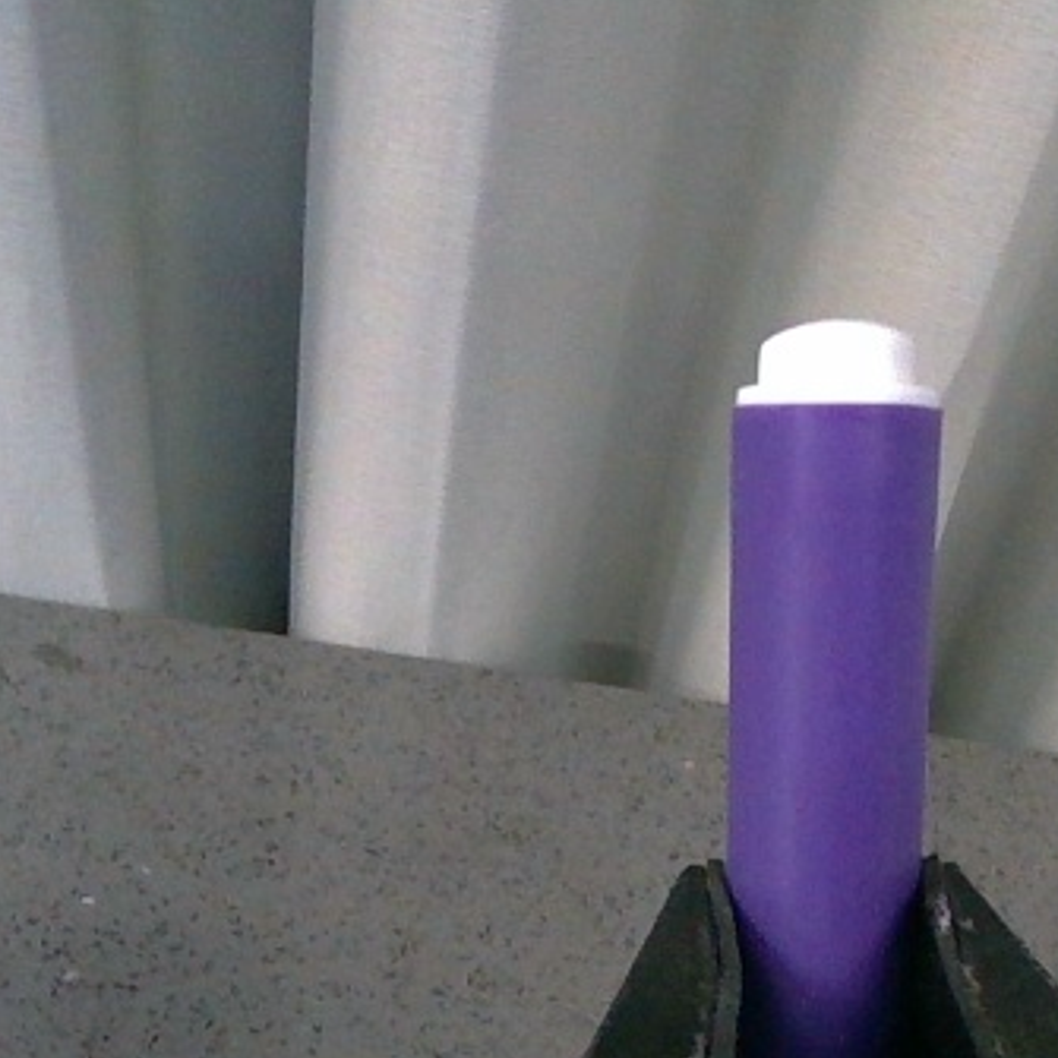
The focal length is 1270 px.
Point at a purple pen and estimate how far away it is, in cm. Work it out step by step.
Location: (838, 434)
Edges: (726, 854), (919, 858)
Size in pixels = √((919 - 726)² + (858 - 854)²) = 193 px
Physical size ≈ 1.4 cm
Distance = focal length · physical size / size in pixels = 1270 · 1.4 / 193 = 9.2 cm
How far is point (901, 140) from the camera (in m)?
0.328
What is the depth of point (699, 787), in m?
0.384
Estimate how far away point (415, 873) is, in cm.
32.5
